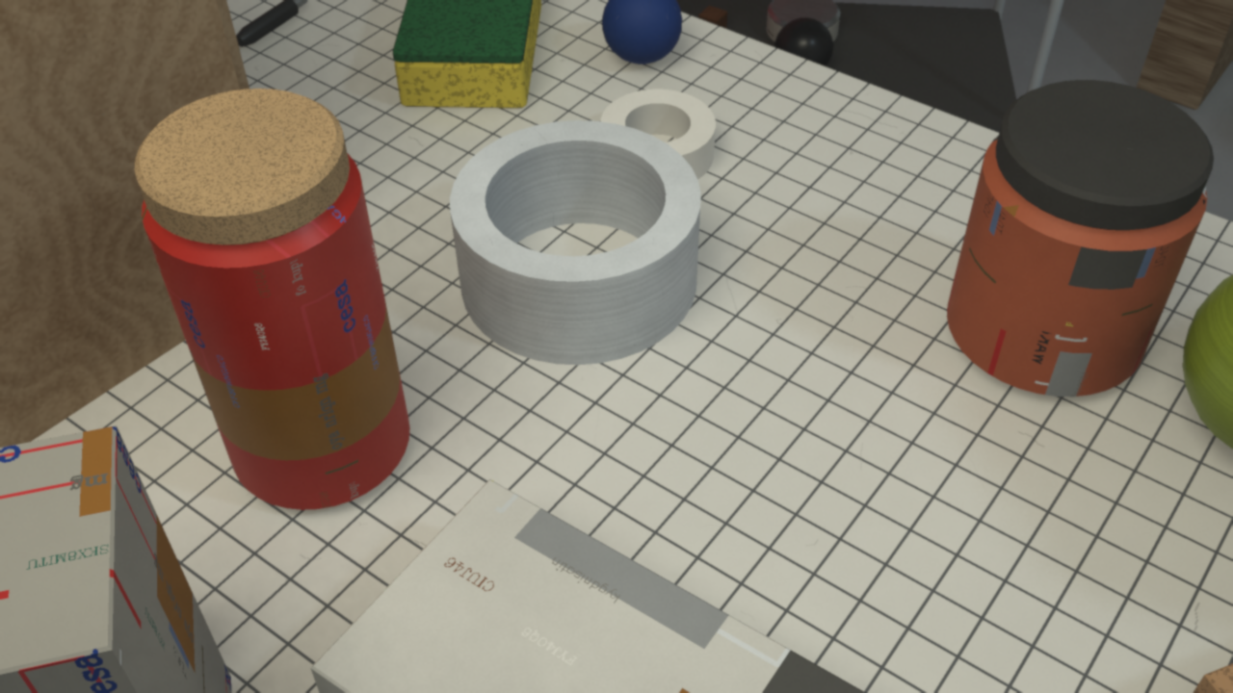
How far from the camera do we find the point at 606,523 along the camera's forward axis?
47.5 centimetres

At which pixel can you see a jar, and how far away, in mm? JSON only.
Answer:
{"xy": [277, 293], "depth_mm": 395}

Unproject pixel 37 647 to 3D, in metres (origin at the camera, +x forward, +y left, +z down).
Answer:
(0.290, 0.132, 0.069)

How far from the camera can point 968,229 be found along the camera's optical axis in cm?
50.5

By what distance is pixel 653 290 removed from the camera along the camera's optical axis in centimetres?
51.5

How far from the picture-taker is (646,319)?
20.65 inches

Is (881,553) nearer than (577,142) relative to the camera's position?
Yes

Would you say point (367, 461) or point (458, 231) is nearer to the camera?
point (367, 461)

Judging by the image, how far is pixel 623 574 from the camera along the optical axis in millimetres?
413

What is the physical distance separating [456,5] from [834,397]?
0.302 m

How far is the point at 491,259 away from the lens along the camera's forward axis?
0.506 m

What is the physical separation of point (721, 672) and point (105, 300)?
0.285 m

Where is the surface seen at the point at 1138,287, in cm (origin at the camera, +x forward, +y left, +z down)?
(46.7, -19.2, -2.2)

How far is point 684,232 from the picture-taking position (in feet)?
1.693

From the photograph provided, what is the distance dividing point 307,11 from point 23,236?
0.309 metres

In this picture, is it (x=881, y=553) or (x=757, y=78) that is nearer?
(x=881, y=553)

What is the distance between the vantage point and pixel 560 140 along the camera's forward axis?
0.560 metres

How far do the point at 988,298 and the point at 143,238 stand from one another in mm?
333
